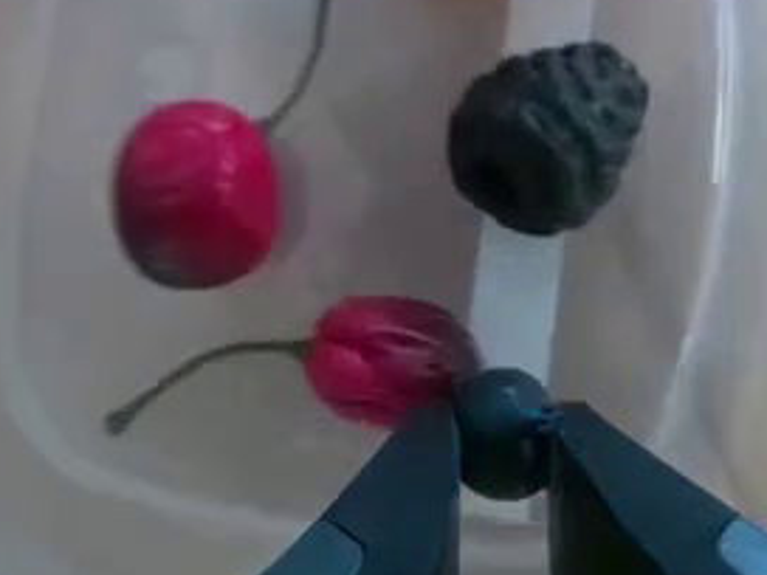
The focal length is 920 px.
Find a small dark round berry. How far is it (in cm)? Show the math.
Pixel: (503, 398)
Edge pixels: (506, 370), (506, 500)
Span in the image = 500 - 370 = 130 px
Real span ≈ 1.6 cm
Distance from the camera = focal length · real span / span in the image = 920 · 1.6 / 130 = 11.3 cm
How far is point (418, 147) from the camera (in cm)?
13.7
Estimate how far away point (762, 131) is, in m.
0.139
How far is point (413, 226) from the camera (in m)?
0.138
